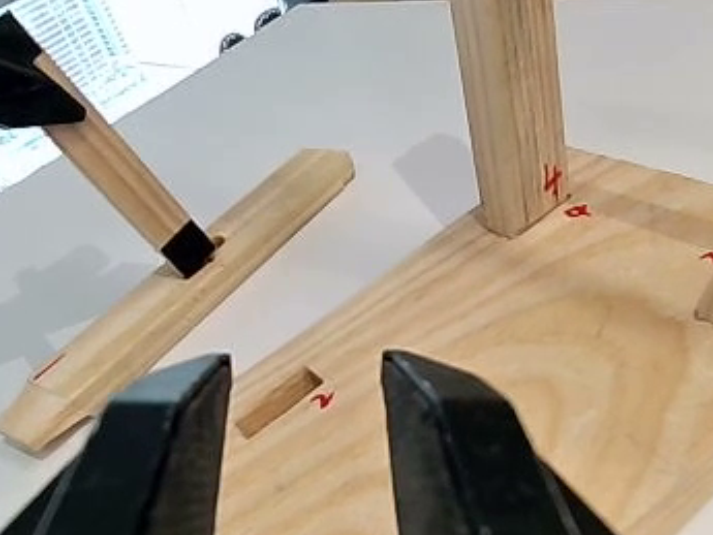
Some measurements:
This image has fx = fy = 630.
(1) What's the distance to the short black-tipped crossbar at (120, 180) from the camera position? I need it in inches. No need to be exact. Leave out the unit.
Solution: 11
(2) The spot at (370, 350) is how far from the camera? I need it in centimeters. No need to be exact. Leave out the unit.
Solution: 24
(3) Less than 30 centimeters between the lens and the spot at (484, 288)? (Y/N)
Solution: Y
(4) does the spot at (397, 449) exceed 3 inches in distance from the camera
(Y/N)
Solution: Y
